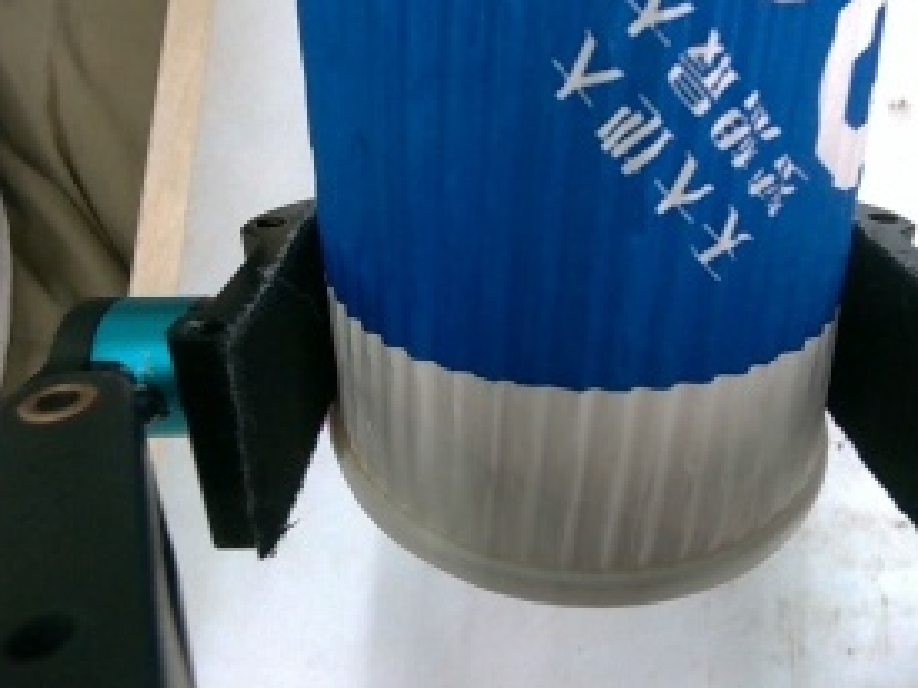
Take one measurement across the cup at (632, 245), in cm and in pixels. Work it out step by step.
Real size ≈ 6.1 cm
Endpoints: (325, 245), (849, 245)
Size in pixels = 849 − 325 = 524 px
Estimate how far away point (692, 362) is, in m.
0.076
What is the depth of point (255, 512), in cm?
8.0
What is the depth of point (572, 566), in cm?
8.2
